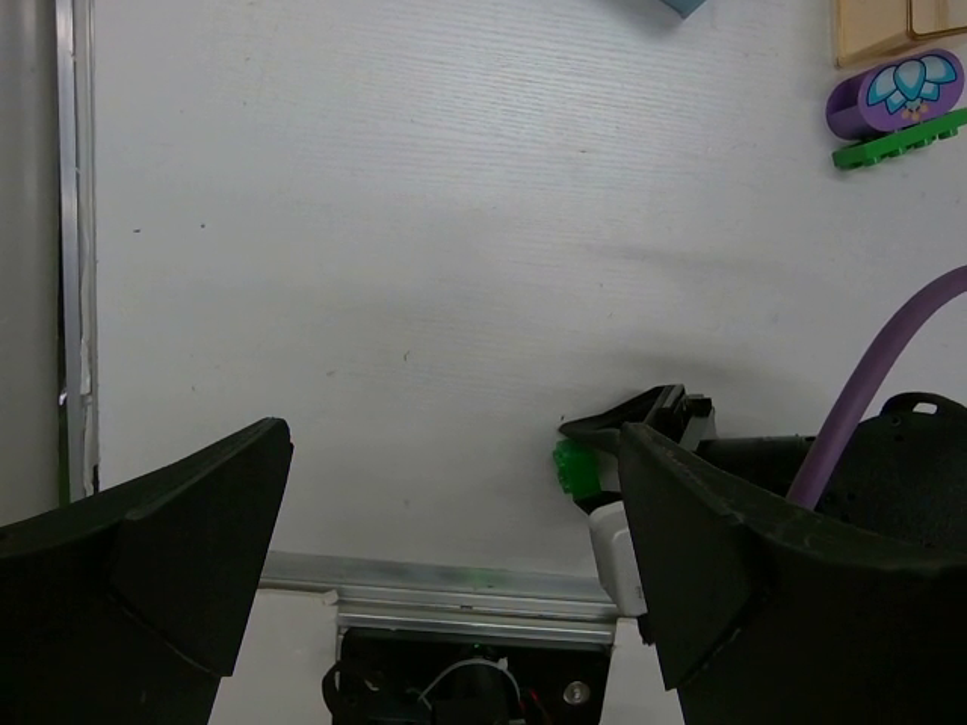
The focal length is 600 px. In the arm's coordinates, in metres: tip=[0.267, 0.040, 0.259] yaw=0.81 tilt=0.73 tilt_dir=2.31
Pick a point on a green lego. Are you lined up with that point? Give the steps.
Green lego: at (576, 461)
Where the gripper would land if lowered vertically: (444, 333)
Error right in the picture ≈ 0.086 m
Error up in the picture ≈ -0.081 m
Picture right, in the arm's axes = (cos(yaw), sin(yaw)) = (cos(0.81), sin(0.81)) = (0.689, 0.724)
Picture up, in the arm's axes = (-sin(yaw), cos(yaw)) = (-0.724, 0.689)
Move = error right × picture right + error up × picture up = 0.086 × (0.689, 0.724) + (-0.081) × (-0.724, 0.689) = (0.118, 0.006) m
Target = tip + move = (0.267, 0.040) + (0.118, 0.006) = (0.385, 0.046) m
Distance to move = √(0.118² + 0.006²) = 0.118 m
Lined up (within 0.02 m)? 0.118 ≥ 0.02, so no
